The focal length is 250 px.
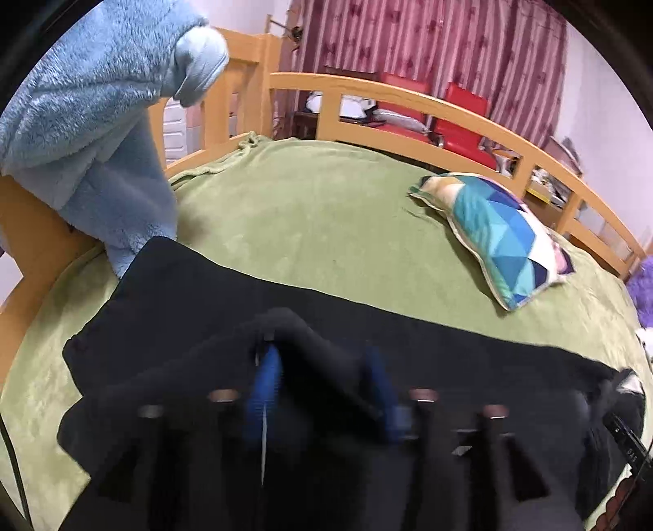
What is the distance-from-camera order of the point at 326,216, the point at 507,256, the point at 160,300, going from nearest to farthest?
the point at 160,300 → the point at 507,256 → the point at 326,216

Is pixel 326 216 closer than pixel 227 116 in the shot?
Yes

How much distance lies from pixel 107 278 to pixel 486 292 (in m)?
0.56

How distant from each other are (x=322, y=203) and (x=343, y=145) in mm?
351

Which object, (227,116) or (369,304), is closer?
(369,304)

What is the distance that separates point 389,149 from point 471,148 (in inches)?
43.57

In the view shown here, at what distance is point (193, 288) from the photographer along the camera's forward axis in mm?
252

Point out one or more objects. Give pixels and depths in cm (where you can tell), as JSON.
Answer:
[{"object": "green bed cover", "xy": [306, 213], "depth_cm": 41.9}, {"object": "blue fleece garment", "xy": [90, 123]}]

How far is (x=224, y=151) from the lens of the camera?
584mm

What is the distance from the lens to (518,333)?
28.2 cm

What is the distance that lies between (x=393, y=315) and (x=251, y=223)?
0.838 feet

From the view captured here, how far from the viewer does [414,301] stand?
304mm

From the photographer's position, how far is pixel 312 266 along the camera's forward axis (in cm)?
32.7

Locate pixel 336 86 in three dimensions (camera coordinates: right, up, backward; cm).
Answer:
(3.9, 56.9, -56.1)

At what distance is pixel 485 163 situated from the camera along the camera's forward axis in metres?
1.22

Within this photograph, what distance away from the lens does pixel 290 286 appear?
28.5 centimetres

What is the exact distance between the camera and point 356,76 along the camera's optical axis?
1.41 metres

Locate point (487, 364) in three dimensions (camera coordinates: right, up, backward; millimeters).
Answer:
(190, -93, -236)
